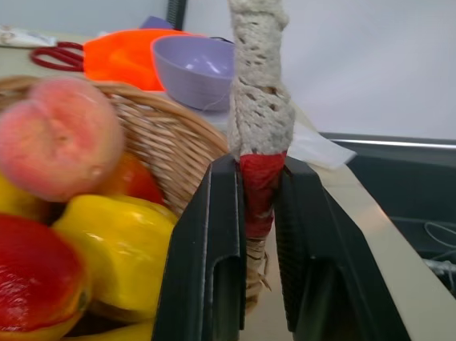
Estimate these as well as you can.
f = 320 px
Grasp planning: width of the peach seen at (56, 142), in cm?
7.1
